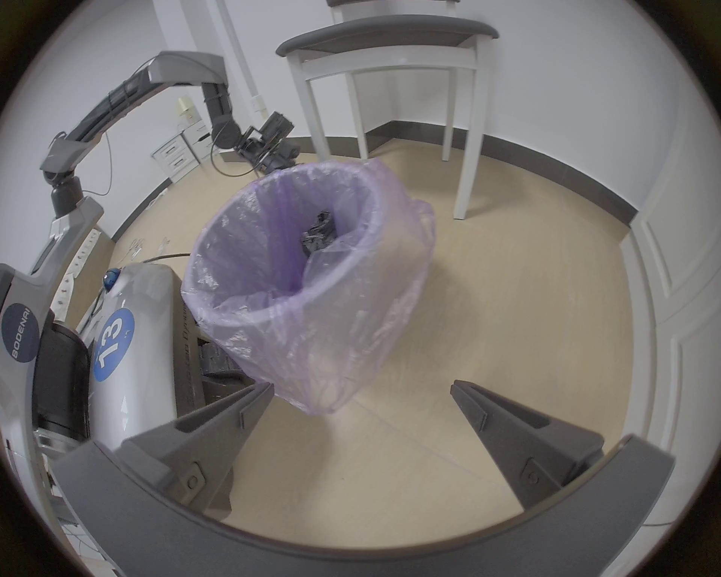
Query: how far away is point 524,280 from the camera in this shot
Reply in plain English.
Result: Its depth is about 34.6cm.
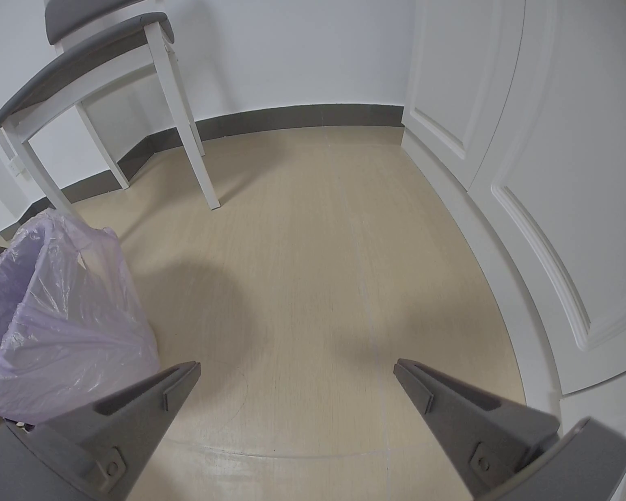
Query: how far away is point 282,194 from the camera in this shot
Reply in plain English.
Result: Its depth is about 52.0cm.
